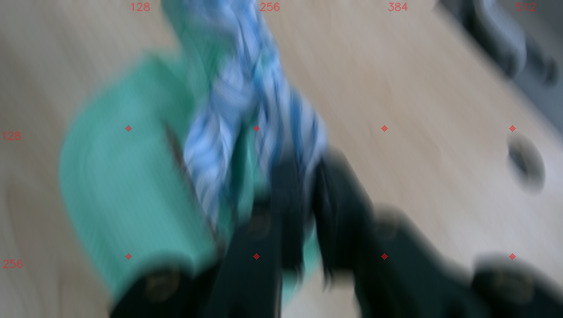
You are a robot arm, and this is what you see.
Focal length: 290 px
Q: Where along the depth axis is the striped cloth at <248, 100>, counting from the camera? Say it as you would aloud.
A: ten centimetres
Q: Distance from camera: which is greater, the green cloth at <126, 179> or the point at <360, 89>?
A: the point at <360, 89>
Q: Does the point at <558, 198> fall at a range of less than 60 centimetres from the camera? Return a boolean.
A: true
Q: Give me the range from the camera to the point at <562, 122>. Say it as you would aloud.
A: one hundred thirty centimetres
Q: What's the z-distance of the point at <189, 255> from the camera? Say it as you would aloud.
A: sixteen centimetres
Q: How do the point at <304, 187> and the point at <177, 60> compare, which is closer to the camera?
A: the point at <304, 187>
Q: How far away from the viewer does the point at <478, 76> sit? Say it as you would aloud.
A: thirty-four centimetres
